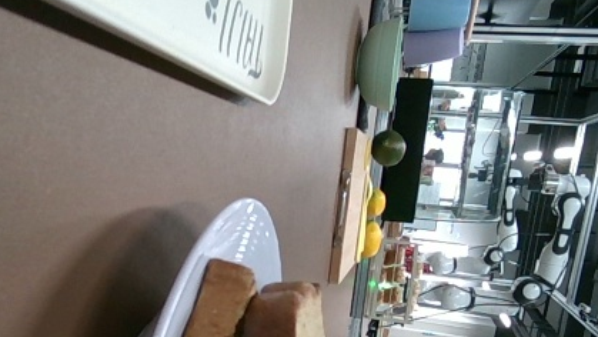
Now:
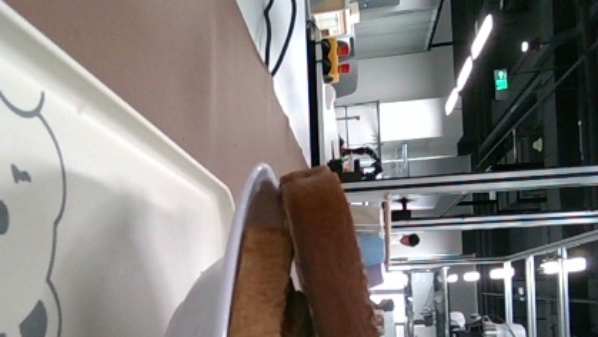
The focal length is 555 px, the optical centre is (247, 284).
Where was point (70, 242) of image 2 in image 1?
out of view
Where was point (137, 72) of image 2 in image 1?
out of view
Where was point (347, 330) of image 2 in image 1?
moved
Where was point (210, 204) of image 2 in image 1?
out of view
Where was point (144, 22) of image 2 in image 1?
out of view
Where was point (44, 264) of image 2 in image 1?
out of view
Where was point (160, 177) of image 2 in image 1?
out of view
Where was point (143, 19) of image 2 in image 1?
out of view
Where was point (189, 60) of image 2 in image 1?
out of view
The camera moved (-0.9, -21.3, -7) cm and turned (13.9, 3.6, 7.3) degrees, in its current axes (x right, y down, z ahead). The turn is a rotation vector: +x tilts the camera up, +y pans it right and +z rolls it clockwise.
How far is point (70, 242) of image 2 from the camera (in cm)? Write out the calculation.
In image 1: out of view, so can't triangulate
Depth by eye ≈ 21.4 cm
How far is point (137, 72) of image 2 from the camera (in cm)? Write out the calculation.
In image 1: out of view, so can't triangulate
Depth by eye ≈ 29.6 cm
